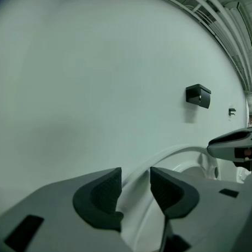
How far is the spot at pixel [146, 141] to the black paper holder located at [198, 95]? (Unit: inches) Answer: About 16.5 in
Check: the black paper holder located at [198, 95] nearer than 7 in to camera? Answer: No
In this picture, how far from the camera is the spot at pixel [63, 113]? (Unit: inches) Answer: About 12.5 in
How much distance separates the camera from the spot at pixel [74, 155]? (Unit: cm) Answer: About 34.2 cm
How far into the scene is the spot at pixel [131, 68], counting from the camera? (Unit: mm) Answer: About 355 mm
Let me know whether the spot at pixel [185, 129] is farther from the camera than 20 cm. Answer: Yes
